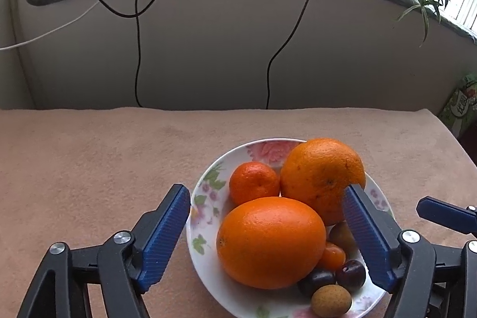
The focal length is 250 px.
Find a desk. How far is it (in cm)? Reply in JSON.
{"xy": [91, 156], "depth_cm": 20.5}
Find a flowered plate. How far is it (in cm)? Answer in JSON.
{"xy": [207, 240], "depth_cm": 15.9}
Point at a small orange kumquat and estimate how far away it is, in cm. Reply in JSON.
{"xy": [332, 257], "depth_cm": 16.4}
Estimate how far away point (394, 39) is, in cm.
46.8
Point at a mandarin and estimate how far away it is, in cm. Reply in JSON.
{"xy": [254, 182], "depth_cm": 18.3}
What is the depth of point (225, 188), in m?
0.200
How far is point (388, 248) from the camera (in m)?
0.068
